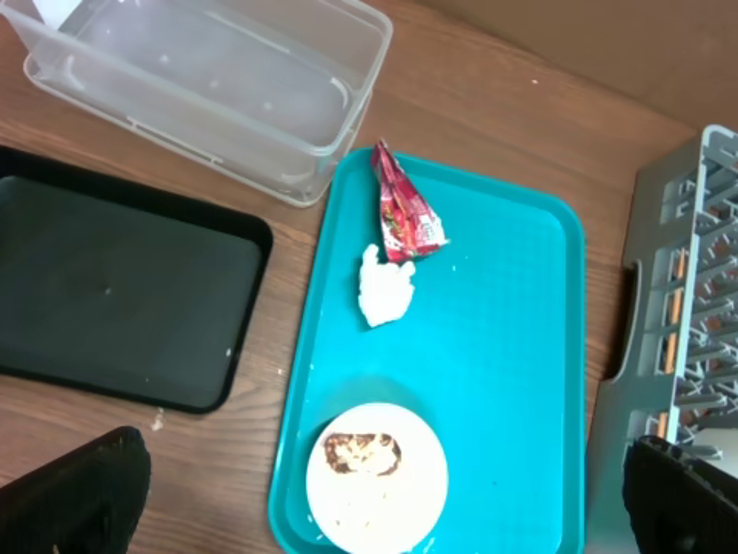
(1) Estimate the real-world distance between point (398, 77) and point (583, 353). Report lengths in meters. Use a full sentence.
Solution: The Euclidean distance from point (398, 77) to point (583, 353) measures 0.391 meters.
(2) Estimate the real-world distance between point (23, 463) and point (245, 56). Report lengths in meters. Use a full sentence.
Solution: The Euclidean distance from point (23, 463) to point (245, 56) measures 0.451 meters.
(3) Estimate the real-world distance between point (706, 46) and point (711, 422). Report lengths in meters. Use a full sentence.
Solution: The Euclidean distance from point (706, 46) to point (711, 422) measures 0.448 meters.
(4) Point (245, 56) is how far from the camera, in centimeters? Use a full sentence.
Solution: Point (245, 56) sits 56.8 centimeters from the camera.
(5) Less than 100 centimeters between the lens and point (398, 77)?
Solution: Yes
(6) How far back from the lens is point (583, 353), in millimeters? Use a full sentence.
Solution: Point (583, 353) appears at a camera distance of 535 millimeters.
